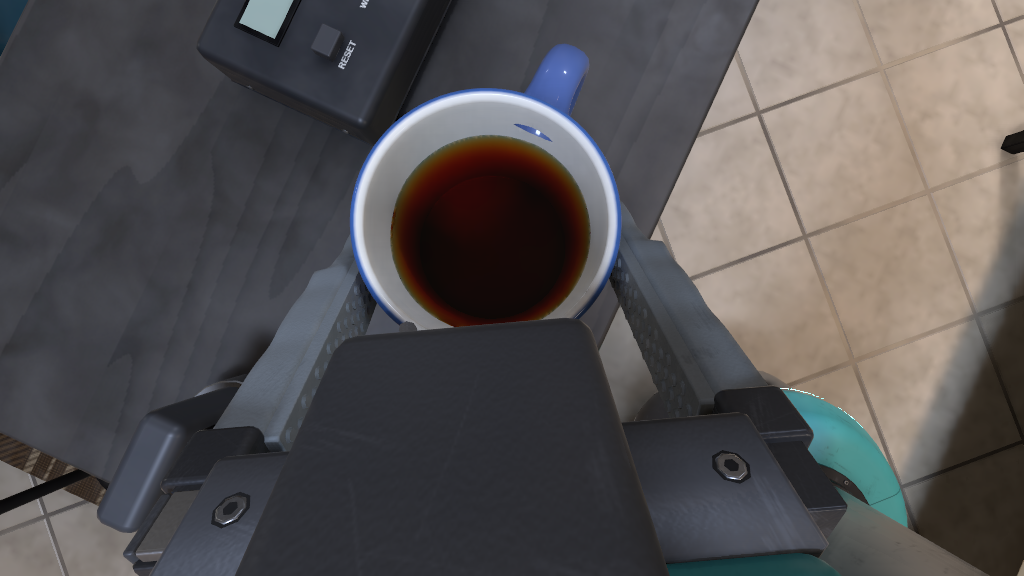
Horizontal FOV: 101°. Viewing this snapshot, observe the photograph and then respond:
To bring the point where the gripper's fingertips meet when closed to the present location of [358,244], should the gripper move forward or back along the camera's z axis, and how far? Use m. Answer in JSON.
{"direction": "back", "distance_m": 0.043}

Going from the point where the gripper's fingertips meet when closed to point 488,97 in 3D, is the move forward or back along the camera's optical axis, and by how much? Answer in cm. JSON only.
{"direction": "back", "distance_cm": 4.1}

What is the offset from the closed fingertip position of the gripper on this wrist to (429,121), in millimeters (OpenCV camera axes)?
(-17, -27, -37)

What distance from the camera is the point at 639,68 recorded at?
28.7 cm

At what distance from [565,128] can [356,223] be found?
6.7 cm

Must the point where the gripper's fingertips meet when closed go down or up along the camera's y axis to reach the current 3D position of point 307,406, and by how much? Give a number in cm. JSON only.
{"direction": "down", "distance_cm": 4.9}

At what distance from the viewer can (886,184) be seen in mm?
994

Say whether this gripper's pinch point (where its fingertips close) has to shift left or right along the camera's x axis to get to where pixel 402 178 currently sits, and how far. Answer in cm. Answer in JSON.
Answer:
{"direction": "left", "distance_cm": 3.0}

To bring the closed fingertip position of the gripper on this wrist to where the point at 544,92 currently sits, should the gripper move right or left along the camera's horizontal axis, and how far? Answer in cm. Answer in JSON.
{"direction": "right", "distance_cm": 1.9}

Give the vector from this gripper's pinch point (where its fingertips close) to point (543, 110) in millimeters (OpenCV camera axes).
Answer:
(18, -28, -42)

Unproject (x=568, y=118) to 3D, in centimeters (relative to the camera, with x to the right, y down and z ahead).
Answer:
(1.7, -5.0, 12.5)

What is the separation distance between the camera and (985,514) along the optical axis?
0.981 metres

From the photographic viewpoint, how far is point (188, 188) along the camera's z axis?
283 mm

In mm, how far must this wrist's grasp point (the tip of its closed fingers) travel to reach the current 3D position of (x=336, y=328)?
76

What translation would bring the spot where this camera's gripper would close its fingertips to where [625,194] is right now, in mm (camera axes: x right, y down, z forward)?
(85, -39, 119)

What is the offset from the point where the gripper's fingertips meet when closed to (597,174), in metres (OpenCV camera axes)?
(0.034, -0.010, -0.040)

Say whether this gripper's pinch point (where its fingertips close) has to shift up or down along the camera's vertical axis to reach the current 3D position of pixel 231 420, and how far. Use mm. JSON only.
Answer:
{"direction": "down", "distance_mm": 50}

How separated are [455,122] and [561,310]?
0.070m

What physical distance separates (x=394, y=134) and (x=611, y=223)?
0.069 metres

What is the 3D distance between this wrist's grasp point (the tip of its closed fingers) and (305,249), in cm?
17.4
